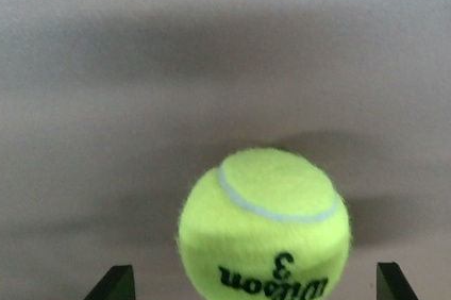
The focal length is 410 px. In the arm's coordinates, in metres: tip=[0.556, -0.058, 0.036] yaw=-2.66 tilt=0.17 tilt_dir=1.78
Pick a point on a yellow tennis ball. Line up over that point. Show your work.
Yellow tennis ball: pixel (265, 233)
Going straight down, the gripper lands at: (256, 272)
Gap right in the picture ≈ 0.006 m
Gap up in the picture ≈ 0.027 m
Picture right, in the arm's axes = (cos(yaw), sin(yaw)) = (cos(-2.66), sin(-2.66)) = (-0.886, -0.463)
Picture up, in the arm's axes = (-sin(yaw), cos(yaw)) = (0.463, -0.886)
Move = gap right × picture right + gap up × picture up = 0.006 × (-0.886, -0.463) + 0.027 × (0.463, -0.886) = (0.007, -0.027) m
Target = tip + move = (0.556, -0.058) + (0.007, -0.027) = (0.563, -0.085) m
Distance to move = √(0.007² + (-0.027)²) = 0.028 m
Lined up to begin with (within 0.02 m)? 0.028 ≥ 0.02, so no
